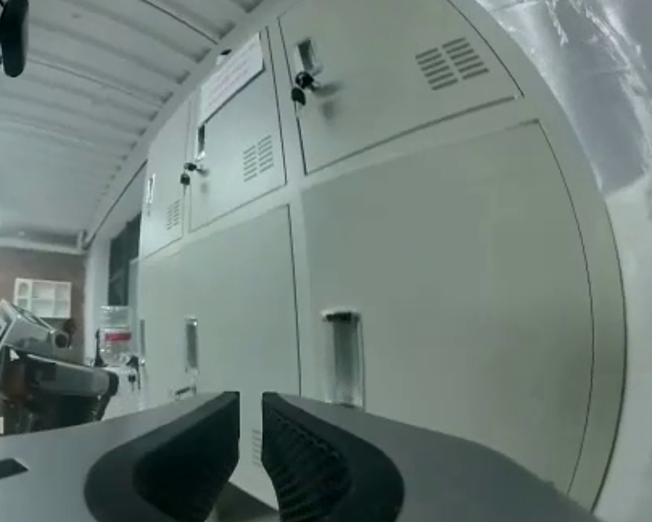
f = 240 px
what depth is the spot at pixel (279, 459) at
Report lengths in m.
About 0.084 meters
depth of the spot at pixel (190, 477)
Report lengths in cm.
About 5.8 centimeters
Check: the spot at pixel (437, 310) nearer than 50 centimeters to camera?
Yes
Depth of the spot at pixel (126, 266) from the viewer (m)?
About 2.607 meters
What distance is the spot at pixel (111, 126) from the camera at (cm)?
About 146.8 centimeters
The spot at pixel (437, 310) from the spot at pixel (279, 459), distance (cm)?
About 17.2 centimeters
